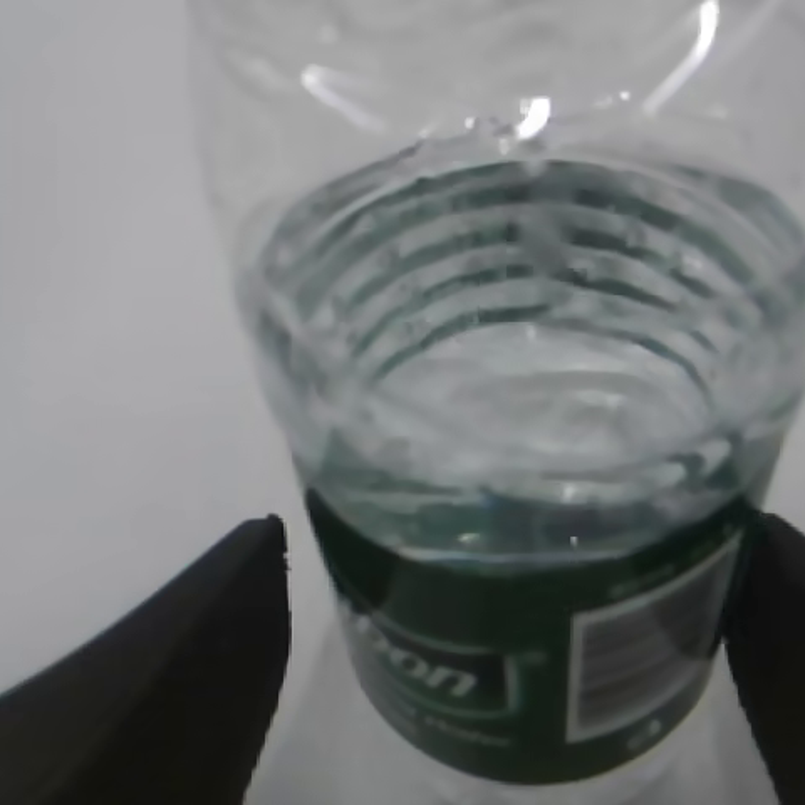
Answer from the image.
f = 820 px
Input: Scanning sideways across the image, starting from which edge, right or left, would the dark green label seen at (537,675) turn up later?
Output: Left.
Input: If a flash went off at the camera, which object would its light reach first, the dark green label seen at (537,675) or the bottle seen at (534,233)?
Output: The dark green label.
Input: Suppose a depth-based mist overlay is applied to the picture. Which of the bottle seen at (534,233) or the dark green label seen at (537,675) would be hidden less by the mist?
Output: The dark green label.
